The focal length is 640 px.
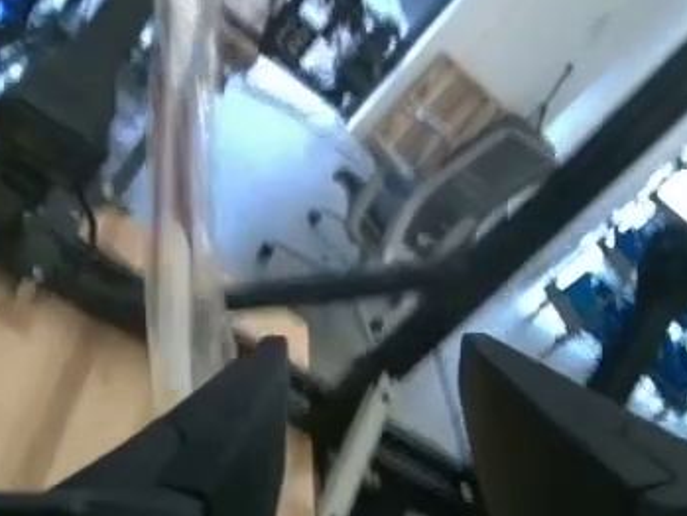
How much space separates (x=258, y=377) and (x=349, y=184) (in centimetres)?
252.7

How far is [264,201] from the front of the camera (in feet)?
10.525

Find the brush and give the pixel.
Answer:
[184,241]

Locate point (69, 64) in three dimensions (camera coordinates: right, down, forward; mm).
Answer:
(-208, -148, 473)

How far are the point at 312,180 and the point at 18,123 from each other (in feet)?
11.474

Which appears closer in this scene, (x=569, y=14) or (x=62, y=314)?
(x=62, y=314)

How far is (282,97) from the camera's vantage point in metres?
4.245

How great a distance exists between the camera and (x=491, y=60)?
4703 mm

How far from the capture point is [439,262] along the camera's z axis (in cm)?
56.3

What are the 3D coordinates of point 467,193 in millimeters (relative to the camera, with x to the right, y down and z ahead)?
(470, -245, 2444)

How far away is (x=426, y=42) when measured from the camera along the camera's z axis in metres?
4.728

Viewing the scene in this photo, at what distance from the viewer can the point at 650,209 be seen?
15.911ft

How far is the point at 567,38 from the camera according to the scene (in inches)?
177.78

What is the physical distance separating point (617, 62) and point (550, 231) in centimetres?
448.9

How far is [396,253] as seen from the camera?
2424 mm

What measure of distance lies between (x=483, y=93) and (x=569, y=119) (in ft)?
2.132

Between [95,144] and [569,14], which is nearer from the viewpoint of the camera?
[95,144]

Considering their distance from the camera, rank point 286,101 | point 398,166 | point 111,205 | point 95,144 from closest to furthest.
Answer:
point 95,144
point 111,205
point 398,166
point 286,101
